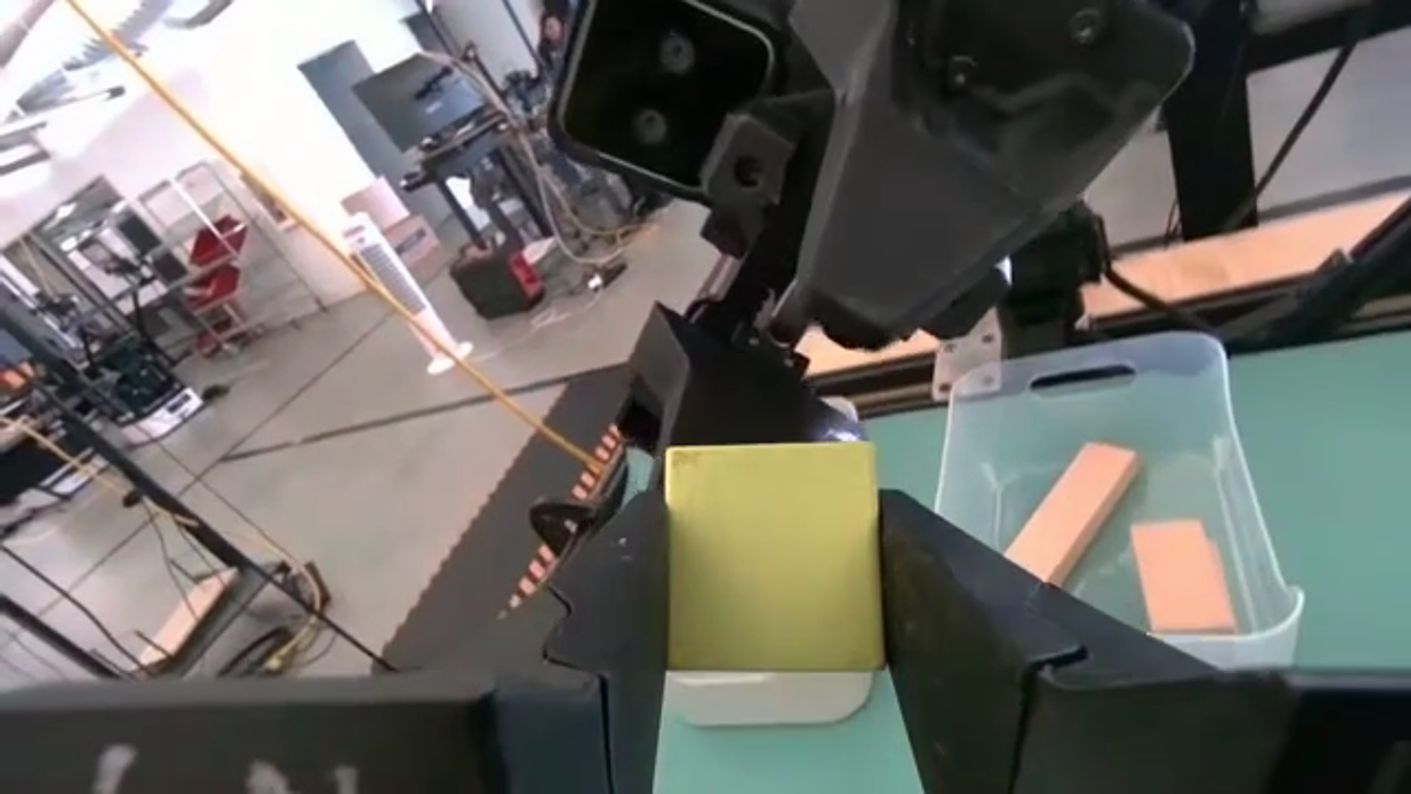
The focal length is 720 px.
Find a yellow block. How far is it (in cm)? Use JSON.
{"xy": [772, 565], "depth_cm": 8.5}
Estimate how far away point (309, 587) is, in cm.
257.8
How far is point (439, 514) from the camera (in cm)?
262.9
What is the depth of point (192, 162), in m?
4.90
